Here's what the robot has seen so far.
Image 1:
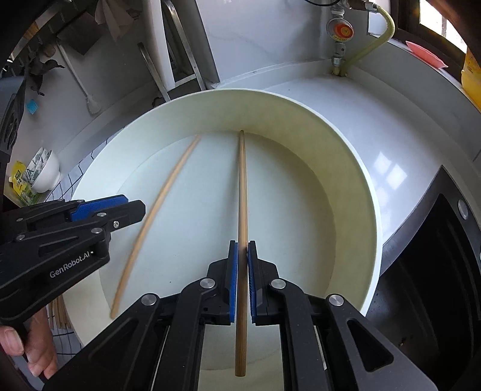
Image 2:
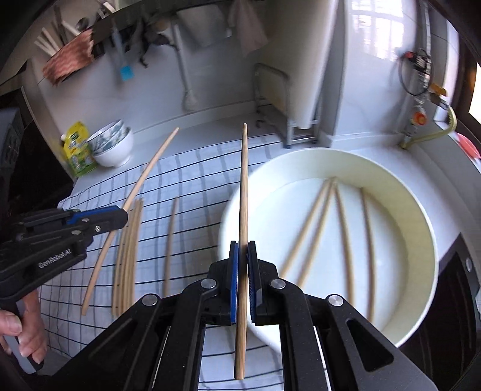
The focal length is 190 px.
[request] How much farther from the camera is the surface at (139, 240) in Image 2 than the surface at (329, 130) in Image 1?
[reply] 16.2 cm
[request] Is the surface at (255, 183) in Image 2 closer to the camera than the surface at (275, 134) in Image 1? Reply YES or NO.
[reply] NO
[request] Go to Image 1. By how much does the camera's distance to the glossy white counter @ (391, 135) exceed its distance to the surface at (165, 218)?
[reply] Approximately 3.4 cm
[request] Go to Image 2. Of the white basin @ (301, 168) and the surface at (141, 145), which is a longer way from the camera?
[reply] The surface at (141, 145)
